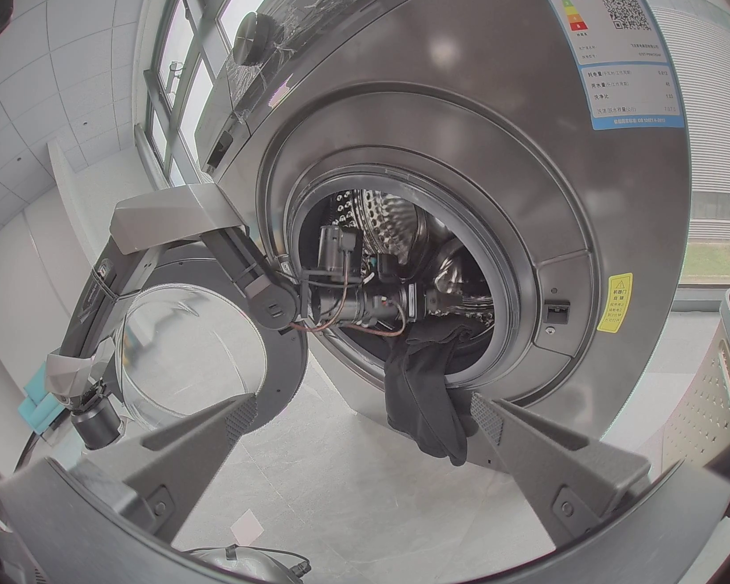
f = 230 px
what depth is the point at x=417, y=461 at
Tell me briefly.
Somewhere near 49.1 cm.

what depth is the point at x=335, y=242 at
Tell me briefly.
Somewhere near 26.8 cm.

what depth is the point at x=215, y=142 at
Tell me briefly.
Somewhere near 26.7 cm.

